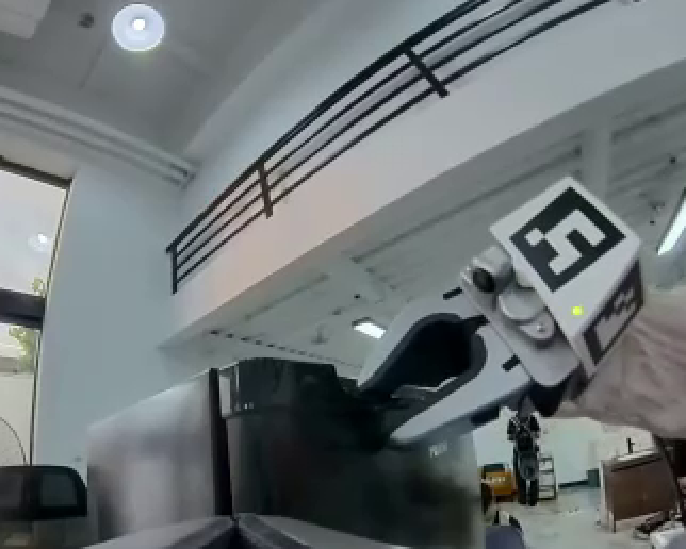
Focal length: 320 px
Estimate, in the real 3D scene, the distance from the point at (50, 347) to the point at (395, 279). Answer in meters. -> 3.36
For this image, determine the depth of the point at (133, 375). Answer in meters. -> 2.61
Check: the point at (365, 105) nearer than 1 meter to camera? -> no
how about the point at (269, 256), is it farther than 2 meters from the camera -> yes
Does the point at (395, 279) fall at a range of less than 7 meters from the camera? -> yes
Check whether the distance from the camera to the point at (369, 130) exceeds 4.1 meters. -> no
